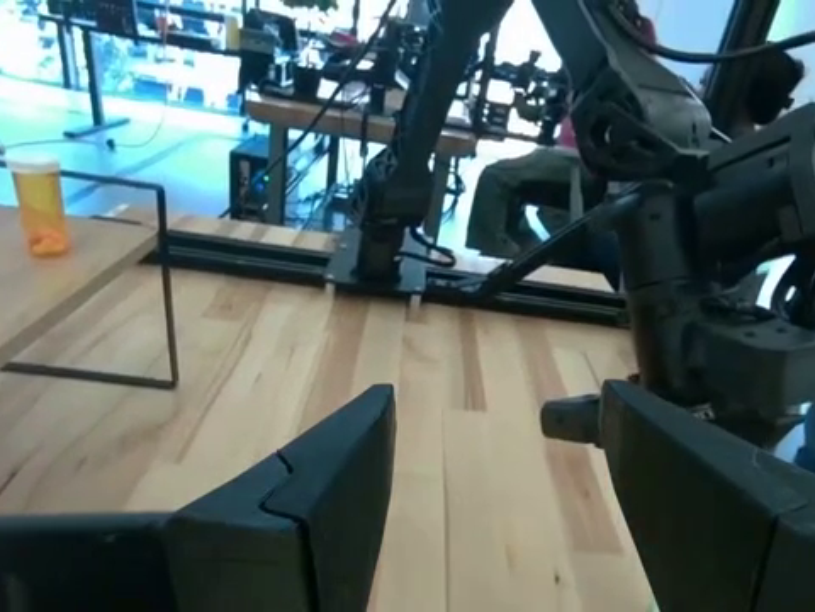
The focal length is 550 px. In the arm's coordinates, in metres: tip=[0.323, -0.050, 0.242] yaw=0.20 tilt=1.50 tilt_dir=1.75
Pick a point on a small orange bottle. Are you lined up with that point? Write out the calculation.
Small orange bottle: at (36, 169)
Where the gripper would land if lowered vertically: below the picture
Offset right in the picture ≈ -0.254 m
Offset up in the picture ≈ 0.242 m
Picture right, in the arm's axes = (cos(yaw), sin(yaw)) = (cos(0.20), sin(0.20)) = (0.980, 0.199)
Picture up, in the arm's axes = (-sin(yaw), cos(yaw)) = (-0.199, 0.980)
Move = offset right · picture right + offset up · picture up = -0.254 · (0.980, 0.199) + 0.242 · (-0.199, 0.980) = (-0.297, 0.187) m
Goal = tip + move = (0.323, -0.050) + (-0.297, 0.187) = (0.026, 0.137) m
Distance to move = √((-0.297)² + 0.187²) = 0.351 m
Lined up (within 0.02 m)? 0.351 ≥ 0.02, so no
